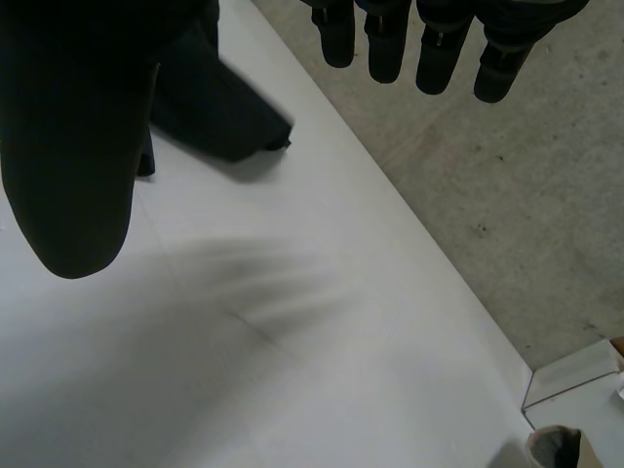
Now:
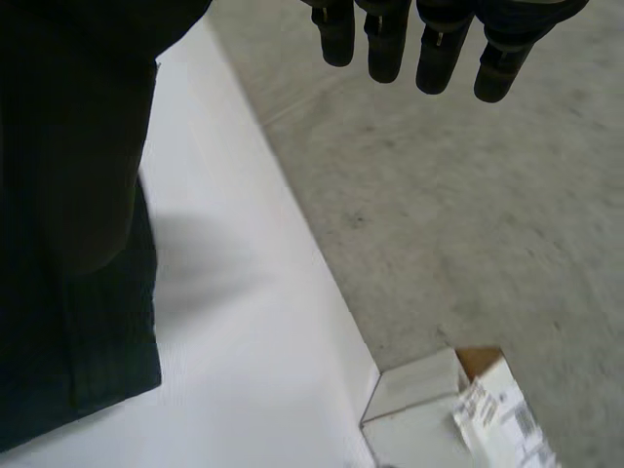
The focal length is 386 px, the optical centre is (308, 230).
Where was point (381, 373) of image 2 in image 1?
[533, 371]
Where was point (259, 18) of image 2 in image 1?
[364, 78]
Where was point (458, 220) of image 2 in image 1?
[585, 214]
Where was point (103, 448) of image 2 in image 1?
[350, 380]
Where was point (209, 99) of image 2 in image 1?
[340, 153]
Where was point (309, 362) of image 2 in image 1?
[464, 351]
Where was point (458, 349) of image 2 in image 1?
[613, 339]
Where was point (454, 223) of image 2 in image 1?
[582, 217]
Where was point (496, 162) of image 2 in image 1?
[615, 152]
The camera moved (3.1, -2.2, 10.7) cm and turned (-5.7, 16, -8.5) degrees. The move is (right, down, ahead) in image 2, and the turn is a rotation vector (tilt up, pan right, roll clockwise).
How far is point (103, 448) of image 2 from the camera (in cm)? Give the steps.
Match in image 1: (350, 380)
Lens distortion: small
Without the rotation = (350, 380) rotated by (5.7, -16, 8.5) degrees = (222, 336)
Shift in x = 222 − 103 = 119 px
Pixels from centre = 222 − 308 = -86 px
Depth = (focal length × move right − pixels from centre × move ahead) / shift = (386 × 3.1 − (-86) × 10.7) / 119 = (1196.6 − (-920.2)) / 119 = 2116.8 / 119 = 17.8 cm
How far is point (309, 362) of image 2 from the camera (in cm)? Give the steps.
Match in image 1: (464, 351)
Lens distortion: small
Without the rotation = (464, 351) rotated by (5.7, -16, 8.5) degrees = (332, 316)
Shift in y = 316 − 362 = -46 px
Pixels from centre = 316 − 230 = 86 px
Depth = (focal length × move down − pixels from centre × move ahead) / shift = (386 × (-2.2) − 86 × 10.7) / (-46) = (-849.2 − 920.2) / (-46) = -1769.4 / (-46) = 38.5 cm
